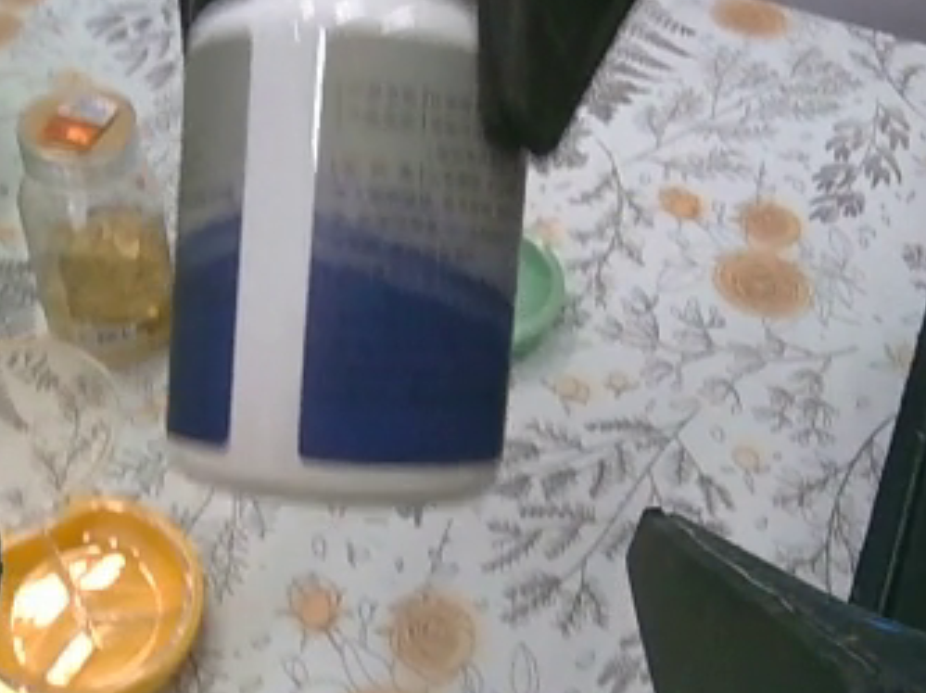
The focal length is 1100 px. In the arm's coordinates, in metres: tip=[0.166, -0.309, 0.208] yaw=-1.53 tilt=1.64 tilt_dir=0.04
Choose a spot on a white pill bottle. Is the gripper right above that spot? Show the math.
White pill bottle: pixel (351, 201)
Going straight down, the gripper lands at: (315, 537)
Gap right in the image ≈ 0.003 m
Gap up in the image ≈ 0.023 m
Image right, in the arm's axes = (cos(yaw), sin(yaw)) = (cos(-1.53), sin(-1.53)) = (0.041, -0.999)
Image up, in the arm's axes = (-sin(yaw), cos(yaw)) = (0.999, 0.041)
Move = gap right · image right + gap up · image up = 0.003 · (0.041, -0.999) + 0.023 · (0.999, 0.041) = (0.023, -0.002) m
Target = tip + move = (0.166, -0.309) + (0.023, -0.002) = (0.189, -0.311) m
Distance to move = √(0.023² + (-0.002)²) = 0.023 m
Lined up (within 0.02 m)? 0.023 ≥ 0.02, so no
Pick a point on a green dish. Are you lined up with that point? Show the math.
Green dish: pixel (543, 276)
Going straight down, the gripper lands at: (315, 537)
Gap right in the image ≈ 0.091 m
Gap up in the image ≈ 0.242 m
Image right, in the arm's axes = (cos(yaw), sin(yaw)) = (cos(-1.53), sin(-1.53)) = (0.041, -0.999)
Image up, in the arm's axes = (-sin(yaw), cos(yaw)) = (0.999, 0.041)
Move = gap right · image right + gap up · image up = 0.091 · (0.041, -0.999) + 0.242 · (0.999, 0.041) = (0.245, -0.081) m
Target = tip + move = (0.166, -0.309) + (0.245, -0.081) = (0.411, -0.390) m
Distance to move = √(0.245² + (-0.081)²) = 0.258 m
Lined up (within 0.02 m)? 0.258 ≥ 0.02, so no
